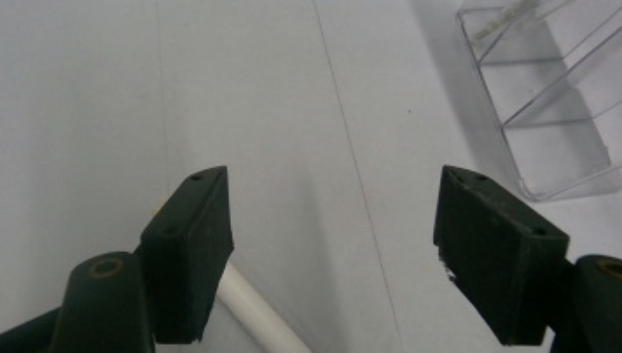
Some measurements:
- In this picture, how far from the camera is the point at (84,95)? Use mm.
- About 189 mm.
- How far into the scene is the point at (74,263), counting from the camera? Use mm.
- About 160 mm.
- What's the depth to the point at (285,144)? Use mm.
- About 191 mm.
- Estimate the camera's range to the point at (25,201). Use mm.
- About 166 mm.
